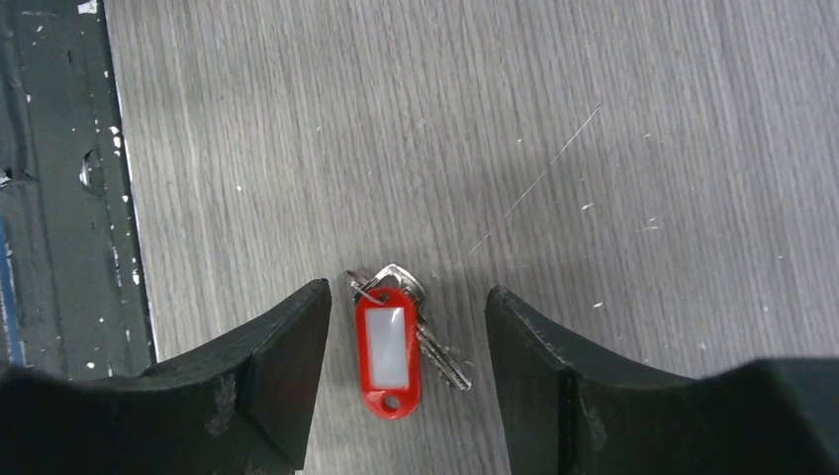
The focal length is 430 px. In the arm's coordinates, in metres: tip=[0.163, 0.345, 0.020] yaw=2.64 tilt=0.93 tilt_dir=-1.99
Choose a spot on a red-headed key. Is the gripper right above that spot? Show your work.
Red-headed key: at (386, 316)
Going straight down, the gripper lands at: (406, 294)
Offset right in the image ≈ -0.007 m
Offset up in the image ≈ -0.007 m
Image right, in the arm's axes = (cos(yaw), sin(yaw)) = (cos(2.64), sin(2.64)) = (-0.877, 0.481)
Image up, in the arm's axes = (-sin(yaw), cos(yaw)) = (-0.481, -0.877)
Move = offset right * image right + offset up * image up = -0.007 * (-0.877, 0.481) + (-0.007) * (-0.481, -0.877) = (0.010, 0.003) m
Target = tip + move = (0.163, 0.345) + (0.010, 0.003) = (0.173, 0.348) m
Distance to move = sqrt(0.010^2 + 0.003^2) = 0.010 m
Lined up (within 0.02 m)? 0.010 < 0.02, so yes
